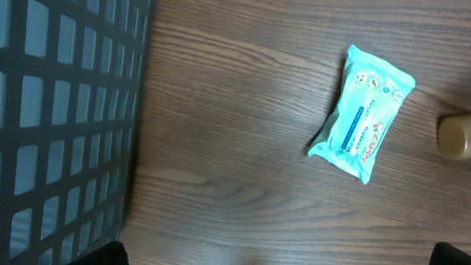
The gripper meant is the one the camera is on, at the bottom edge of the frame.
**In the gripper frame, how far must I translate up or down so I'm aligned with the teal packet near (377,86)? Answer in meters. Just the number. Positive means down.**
-0.007

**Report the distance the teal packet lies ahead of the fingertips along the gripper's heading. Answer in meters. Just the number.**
0.234

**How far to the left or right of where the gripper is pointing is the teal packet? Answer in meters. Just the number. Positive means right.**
+0.109

